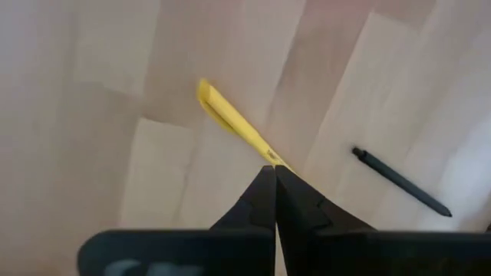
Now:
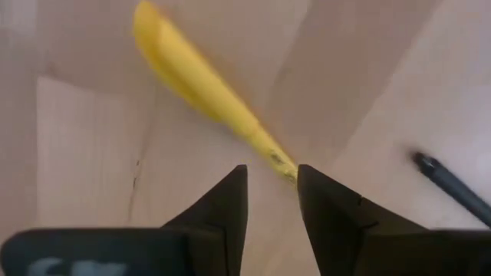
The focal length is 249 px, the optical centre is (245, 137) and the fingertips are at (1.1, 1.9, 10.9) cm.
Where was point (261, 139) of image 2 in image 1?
[262, 144]
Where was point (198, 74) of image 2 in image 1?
[227, 112]
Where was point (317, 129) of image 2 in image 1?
[294, 137]
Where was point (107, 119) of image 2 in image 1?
[174, 138]
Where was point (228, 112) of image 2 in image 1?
[243, 129]
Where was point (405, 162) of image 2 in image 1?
[348, 154]
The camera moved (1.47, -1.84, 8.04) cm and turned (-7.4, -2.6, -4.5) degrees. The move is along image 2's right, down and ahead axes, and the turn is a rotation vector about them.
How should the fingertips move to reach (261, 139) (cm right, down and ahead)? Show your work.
In image 1: (262, 144)
Lens distortion: small
Corrected for the turn = (262, 144) rotated by (7.4, 2.6, 4.5) degrees = (274, 114)
Shift in y = 114 - 139 = -25 px
Pixels from centre = 114 - 137 = -23 px
Depth = (focal length · move down - pixels from centre · move ahead) / shift = (249 · (-1.84) - (-23) · 8.04) / (-25) = (-458.16 - (-184.92)) / (-25) = -273.24 / (-25) = 10.9 cm
Right of the camera = (x - centre x) · depth / focal length = (261 - 245) · 10.9 / 249 = 0.7 cm
Down from the camera = (y - centre y) · depth / focal length = (139 - 137) · 10.9 / 249 = 0.1 cm
Offset = (right, down, depth) - fingertips = (0.7, 0.1, 10.9) - (1.1, 1.9, 10.9) = (-0.4, -1.8, 0.0) cm
Between the fingers? maybe
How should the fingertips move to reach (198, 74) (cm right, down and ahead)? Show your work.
In image 1: (227, 112)
Lens distortion: small
Corrected for the turn = (227, 112) rotated by (7.4, 2.6, 4.5) degrees = (241, 78)
Shift in x = 241 - 198 = 43 px
Pixels from centre = 241 - 245 = -4 px
Depth = (focal length · move right - pixels from centre · move ahead) / shift = (249 · 1.47 - (-4) · 8.04) / 43 = (366.03 - (-32.16)) / 43 = 398.19 / 43 = 9.3 cm
Right of the camera = (x - centre x) · depth / focal length = (198 - 245) · 9.3 / 249 = -1.8 cm
Down from the camera = (y - centre y) · depth / focal length = (74 - 137) · 9.3 / 249 = -2.4 cm
Offset = (right, down, depth) - fingertips = (-1.8, -2.4, 9.3) - (1.1, 1.9, 10.9) = (-2.9, -4.3, -1.6) cm
Between the fingers? no
